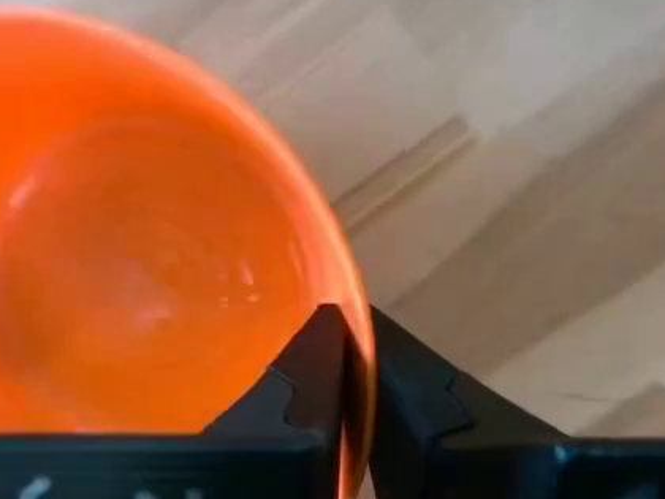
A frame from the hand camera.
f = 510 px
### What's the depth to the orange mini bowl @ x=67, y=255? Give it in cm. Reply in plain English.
The range from the camera to the orange mini bowl @ x=67, y=255 is 13.2 centimeters.

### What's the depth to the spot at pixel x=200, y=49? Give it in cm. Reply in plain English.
The range from the camera to the spot at pixel x=200, y=49 is 13.0 centimeters.

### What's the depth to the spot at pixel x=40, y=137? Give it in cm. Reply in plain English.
The range from the camera to the spot at pixel x=40, y=137 is 12.1 centimeters.

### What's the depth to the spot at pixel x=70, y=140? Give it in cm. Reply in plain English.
The range from the camera to the spot at pixel x=70, y=140 is 12.4 centimeters.

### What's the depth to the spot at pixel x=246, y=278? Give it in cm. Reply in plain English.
The range from the camera to the spot at pixel x=246, y=278 is 13.4 centimeters.

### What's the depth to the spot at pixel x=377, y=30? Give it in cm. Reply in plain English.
The range from the camera to the spot at pixel x=377, y=30 is 13.3 centimeters.

